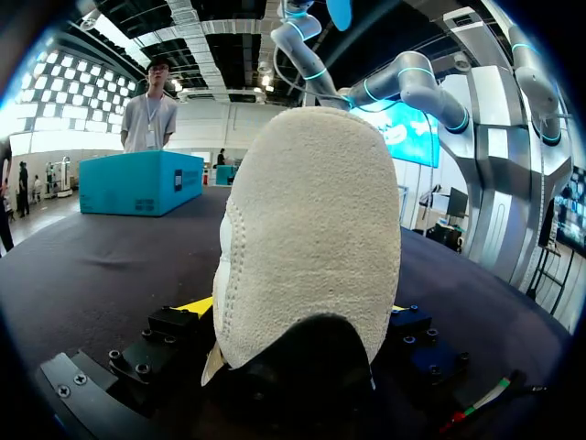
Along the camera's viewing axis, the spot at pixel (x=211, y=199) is 0.589 meters out.
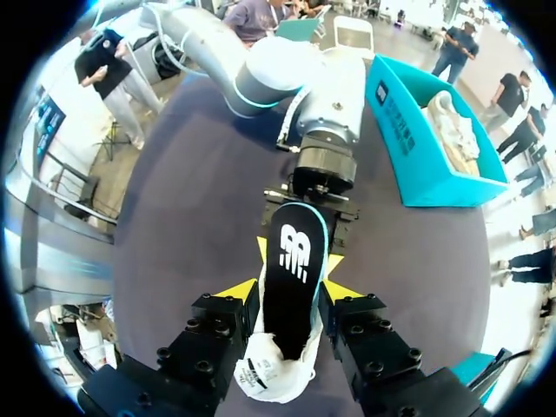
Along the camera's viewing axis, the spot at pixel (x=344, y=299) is 0.087 meters out.
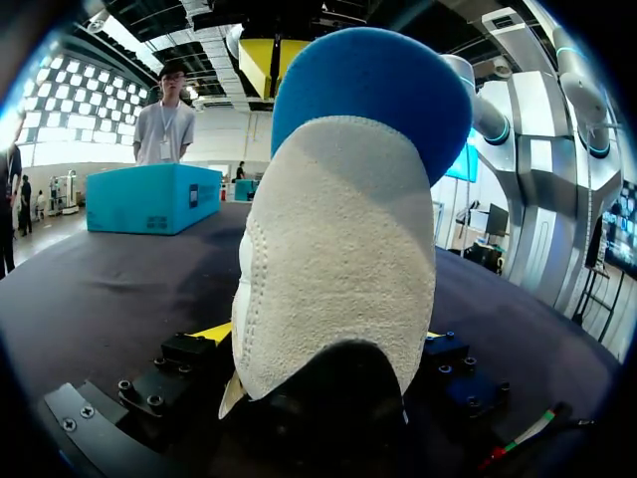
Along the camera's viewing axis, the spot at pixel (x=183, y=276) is 0.205 meters out.
